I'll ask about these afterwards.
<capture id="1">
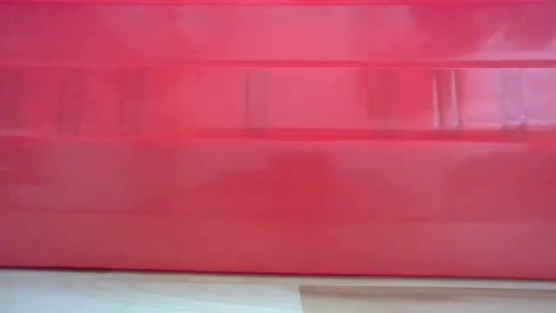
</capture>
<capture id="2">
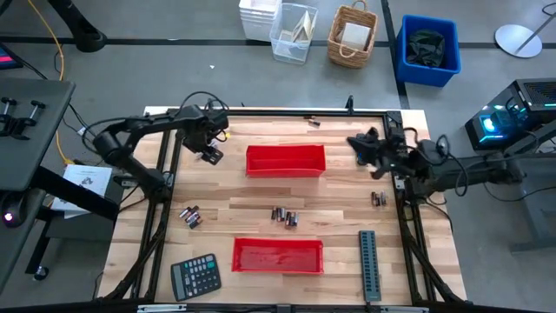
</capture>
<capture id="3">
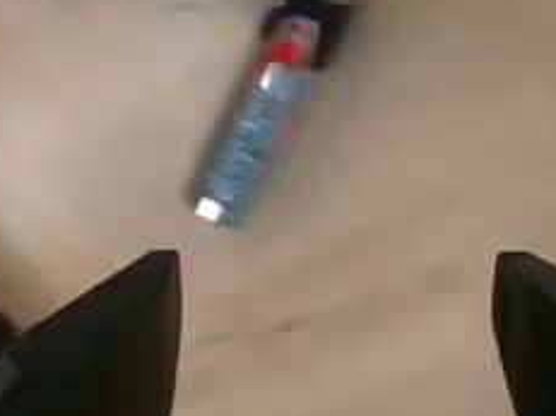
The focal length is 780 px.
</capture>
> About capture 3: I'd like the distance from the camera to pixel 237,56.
13.9cm.
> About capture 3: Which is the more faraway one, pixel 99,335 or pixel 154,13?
Pixel 154,13.
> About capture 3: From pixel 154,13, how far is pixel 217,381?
9.0cm.
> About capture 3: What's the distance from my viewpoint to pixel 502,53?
13.0cm.
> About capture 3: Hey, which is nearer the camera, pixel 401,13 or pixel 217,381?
Pixel 401,13.
